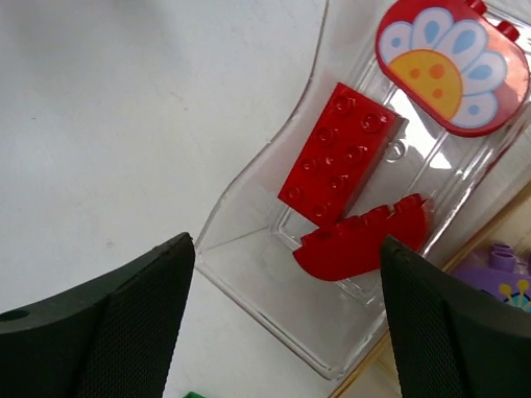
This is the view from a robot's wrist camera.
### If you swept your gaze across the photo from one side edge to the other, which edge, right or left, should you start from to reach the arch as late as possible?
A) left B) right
A)

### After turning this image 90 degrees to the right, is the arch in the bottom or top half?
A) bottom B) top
A)

